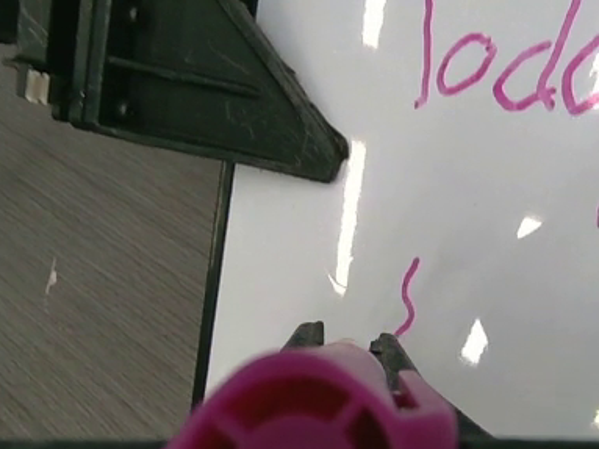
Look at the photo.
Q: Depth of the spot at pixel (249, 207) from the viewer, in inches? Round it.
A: 9
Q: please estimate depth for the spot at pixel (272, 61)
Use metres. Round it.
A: 0.20
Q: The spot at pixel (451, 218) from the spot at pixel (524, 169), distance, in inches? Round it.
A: 1
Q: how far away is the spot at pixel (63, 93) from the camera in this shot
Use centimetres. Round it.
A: 20
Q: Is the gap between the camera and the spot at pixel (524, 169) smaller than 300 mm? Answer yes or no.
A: yes
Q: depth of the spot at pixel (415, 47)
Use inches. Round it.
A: 8
